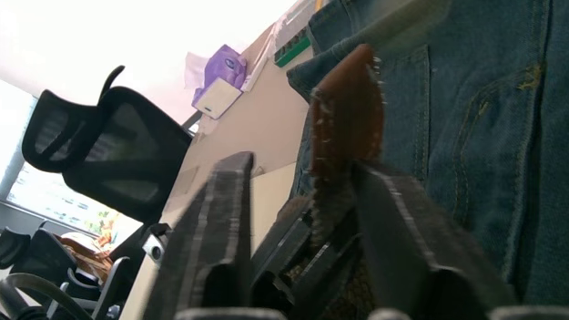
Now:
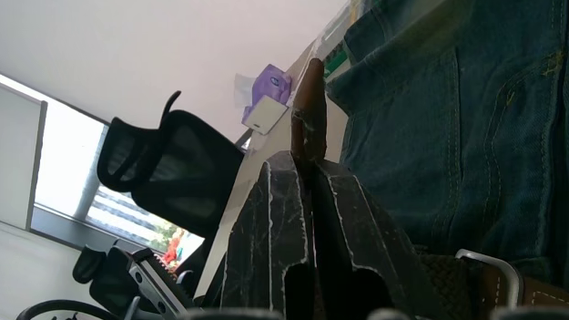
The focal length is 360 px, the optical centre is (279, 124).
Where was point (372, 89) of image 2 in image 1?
hidden
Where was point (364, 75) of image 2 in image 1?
[328, 66]
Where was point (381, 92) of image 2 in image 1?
hidden
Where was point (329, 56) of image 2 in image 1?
[290, 41]
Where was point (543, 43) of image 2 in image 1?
[524, 52]
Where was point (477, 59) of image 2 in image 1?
[450, 62]
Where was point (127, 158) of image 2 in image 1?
[60, 133]
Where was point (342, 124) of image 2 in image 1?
[302, 113]
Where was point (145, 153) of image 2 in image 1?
[81, 130]
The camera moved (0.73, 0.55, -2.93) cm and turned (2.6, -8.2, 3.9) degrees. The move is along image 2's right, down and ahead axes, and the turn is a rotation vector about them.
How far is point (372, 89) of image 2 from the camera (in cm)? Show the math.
In image 1: hidden, so can't triangulate
Depth by eye ≈ 40.0 cm
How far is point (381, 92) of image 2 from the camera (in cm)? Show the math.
In image 1: hidden, so can't triangulate
Depth by eye ≈ 38.5 cm
